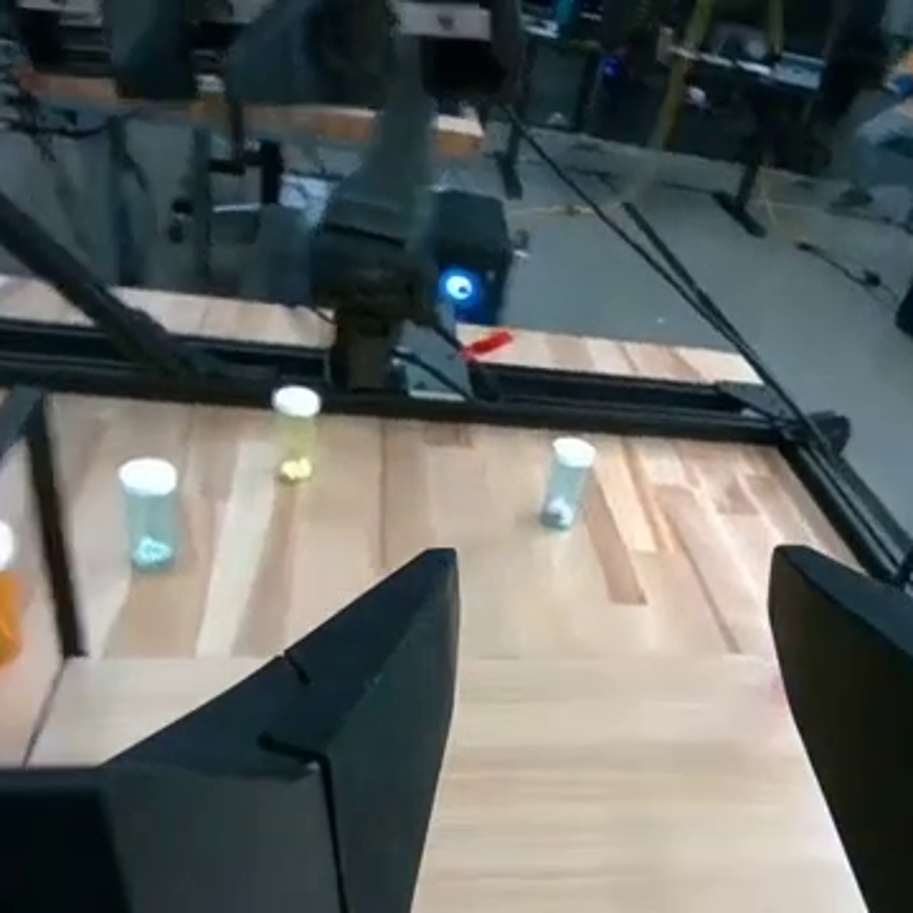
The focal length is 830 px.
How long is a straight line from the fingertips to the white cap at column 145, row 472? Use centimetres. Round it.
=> 41 cm from the fingertips.
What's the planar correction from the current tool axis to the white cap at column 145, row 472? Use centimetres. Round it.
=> The gripper should go 23 cm to the left and 11 cm down.
